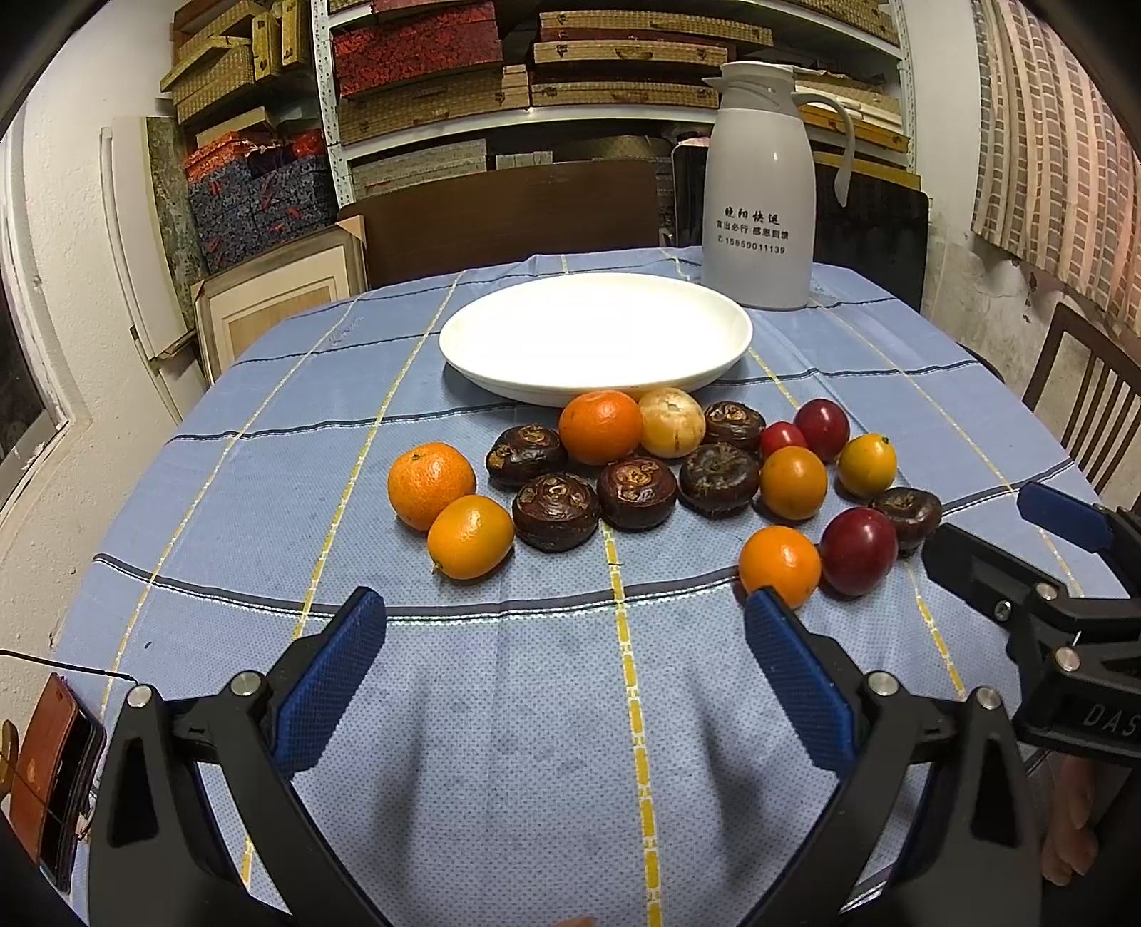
open gripper how much for the pale round fruit?
Answer:
Approximately 36 mm.
Between the pale round fruit and the grey thermos jug, which is further from where the shot was taken?
Answer:
The grey thermos jug is further.
Give the depth of the empty white plate relative to the camera.
Answer:
About 386 mm.
